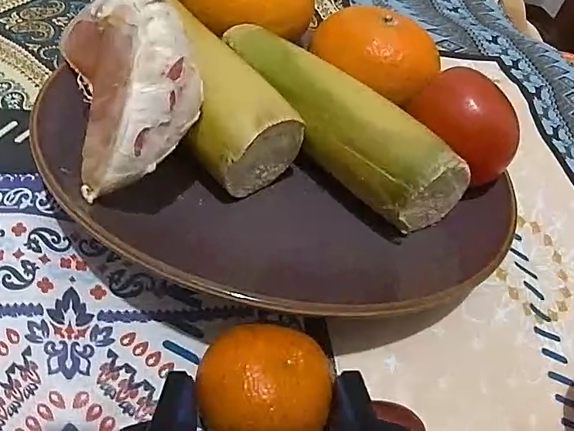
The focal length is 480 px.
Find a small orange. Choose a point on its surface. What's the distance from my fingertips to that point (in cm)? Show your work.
Where the fingertips would meet: pixel (266, 388), depth ≈ 13.1 cm
Small orange: pixel (264, 378), depth ≈ 11.1 cm
Ahead = object depth - fingertip depth = 11.1 - 13.1 = -2.0 cm
Right of the fingertips ≈ -0.1 cm
Down from the fingertips ≈ -0.8 cm
Total distance = √(ahead² + right² + down²) = √((-2.0)² + (-0.1)² + (-0.8)²) = 2.2 cm
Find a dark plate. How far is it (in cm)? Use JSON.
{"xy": [298, 245], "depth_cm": 15.4}
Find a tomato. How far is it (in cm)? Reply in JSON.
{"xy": [461, 106], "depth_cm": 16.1}
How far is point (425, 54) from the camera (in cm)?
18.9
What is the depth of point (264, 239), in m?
0.15
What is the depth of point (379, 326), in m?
0.16
